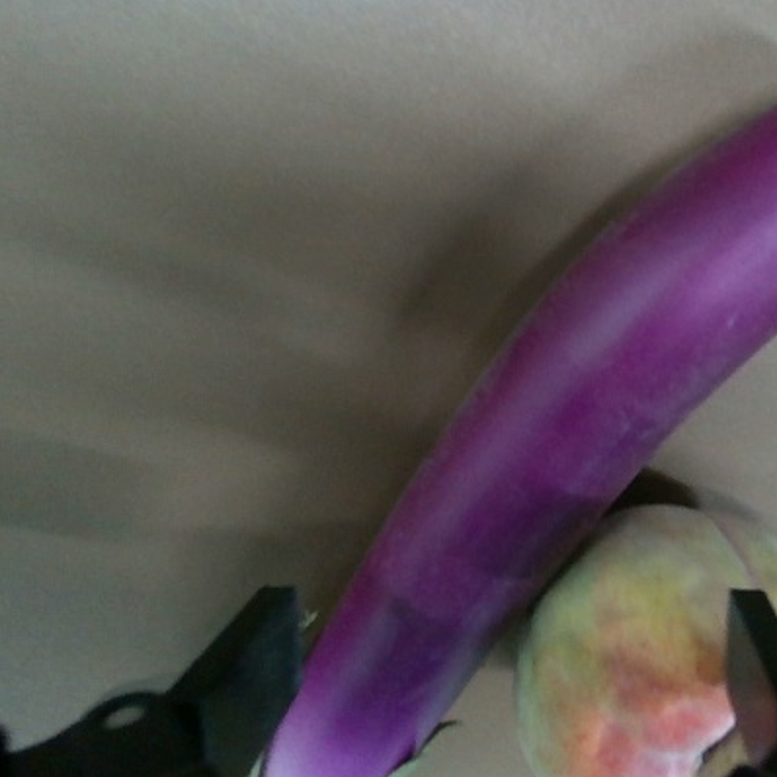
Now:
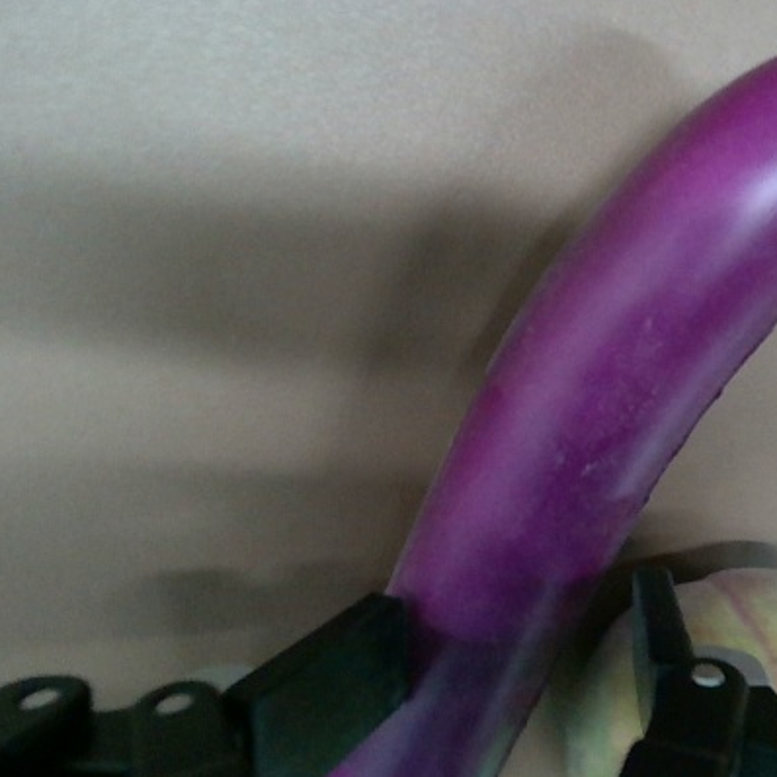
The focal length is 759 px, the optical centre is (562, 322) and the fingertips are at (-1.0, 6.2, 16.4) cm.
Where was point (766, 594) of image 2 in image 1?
[745, 526]
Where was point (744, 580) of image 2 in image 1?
[728, 512]
